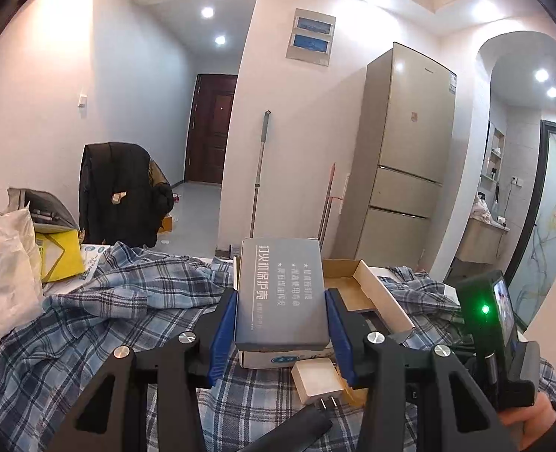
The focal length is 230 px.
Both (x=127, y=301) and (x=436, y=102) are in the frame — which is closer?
(x=127, y=301)

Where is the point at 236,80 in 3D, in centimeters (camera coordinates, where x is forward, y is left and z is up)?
(357.2, 76.7, 268.1)

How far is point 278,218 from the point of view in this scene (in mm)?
1789

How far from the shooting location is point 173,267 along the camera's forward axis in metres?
0.336

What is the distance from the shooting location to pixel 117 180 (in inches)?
44.19

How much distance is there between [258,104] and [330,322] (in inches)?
66.50

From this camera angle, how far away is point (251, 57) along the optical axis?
1.366 m

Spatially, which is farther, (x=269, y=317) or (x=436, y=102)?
(x=436, y=102)

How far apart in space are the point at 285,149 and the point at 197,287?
145.5 cm

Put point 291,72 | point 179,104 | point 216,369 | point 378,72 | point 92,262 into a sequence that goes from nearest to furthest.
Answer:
point 216,369, point 92,262, point 378,72, point 291,72, point 179,104

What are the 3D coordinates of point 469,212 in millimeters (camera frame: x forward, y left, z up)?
(1389, -1551, 124)

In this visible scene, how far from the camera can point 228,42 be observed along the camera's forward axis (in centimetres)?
263.1

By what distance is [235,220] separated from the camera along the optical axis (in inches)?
70.60

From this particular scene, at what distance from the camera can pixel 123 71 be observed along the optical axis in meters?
1.509

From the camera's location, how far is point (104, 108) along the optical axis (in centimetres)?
144.7

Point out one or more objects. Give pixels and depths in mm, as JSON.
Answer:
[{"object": "grey-blue printed box", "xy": [281, 281], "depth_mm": 119}]

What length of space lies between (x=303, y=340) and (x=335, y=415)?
0.554 feet

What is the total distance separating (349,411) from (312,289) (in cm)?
18.7
